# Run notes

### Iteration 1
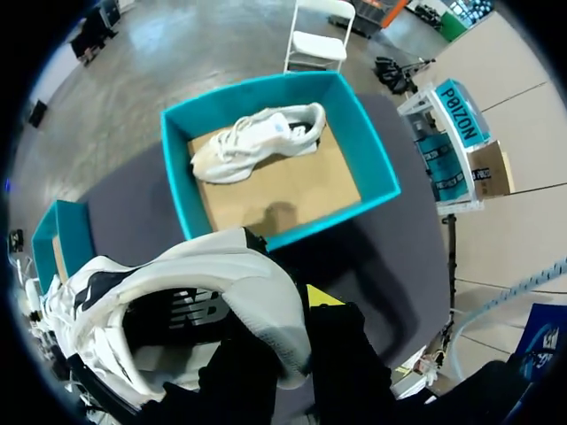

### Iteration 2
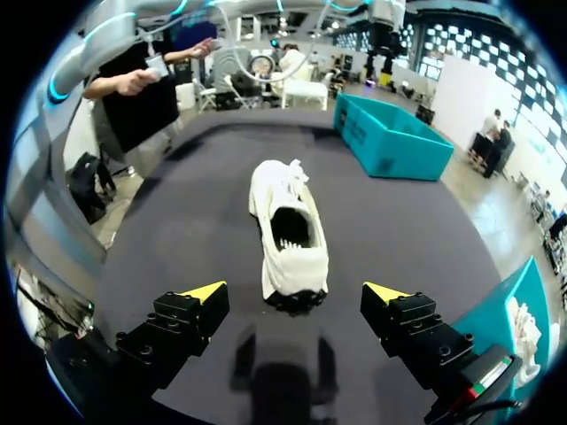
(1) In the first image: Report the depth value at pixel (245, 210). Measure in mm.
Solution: 388 mm
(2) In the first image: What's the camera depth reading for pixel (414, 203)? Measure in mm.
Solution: 491 mm
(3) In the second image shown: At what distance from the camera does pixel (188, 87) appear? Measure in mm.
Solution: 2922 mm
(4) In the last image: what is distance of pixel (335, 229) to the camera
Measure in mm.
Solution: 339 mm
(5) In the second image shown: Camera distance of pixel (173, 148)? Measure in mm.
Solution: 527 mm
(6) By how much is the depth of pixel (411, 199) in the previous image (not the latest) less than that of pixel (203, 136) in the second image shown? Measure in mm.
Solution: 88 mm
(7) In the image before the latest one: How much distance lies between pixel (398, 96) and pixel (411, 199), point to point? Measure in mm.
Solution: 1883 mm
